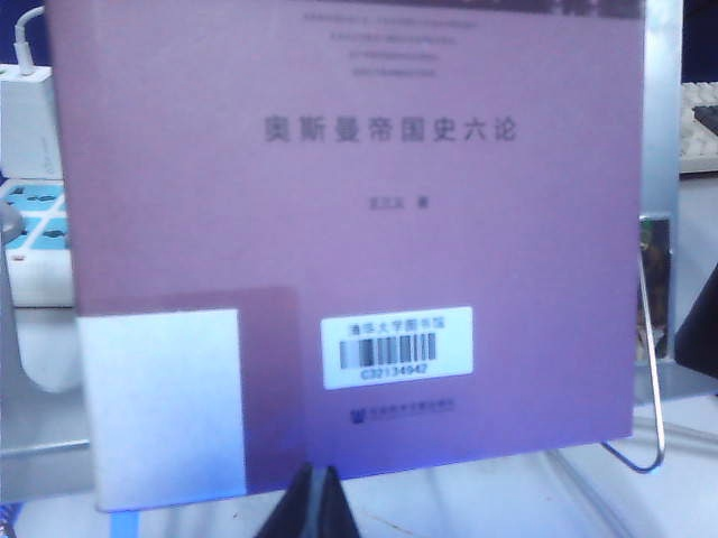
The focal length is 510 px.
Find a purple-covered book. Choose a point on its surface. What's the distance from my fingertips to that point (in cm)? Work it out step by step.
Where the fingertips would meet: at (318, 474), depth ≈ 9.5 cm
Purple-covered book: at (355, 213), depth ≈ 12.6 cm
Forward = object depth - fingertip depth = 12.6 - 9.5 = 3.1 cm
Right of the fingertips ≈ 0.6 cm
Down from the fingertips ≈ -5.2 cm
Distance = sqrt(forward^2 + right^2 + down^2) = sqrt(3.1^2 + 0.6^2 + (-5.2)^2) = 6.1 cm
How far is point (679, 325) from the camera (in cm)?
32.2
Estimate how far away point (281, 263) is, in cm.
12.3
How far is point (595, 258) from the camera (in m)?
0.144
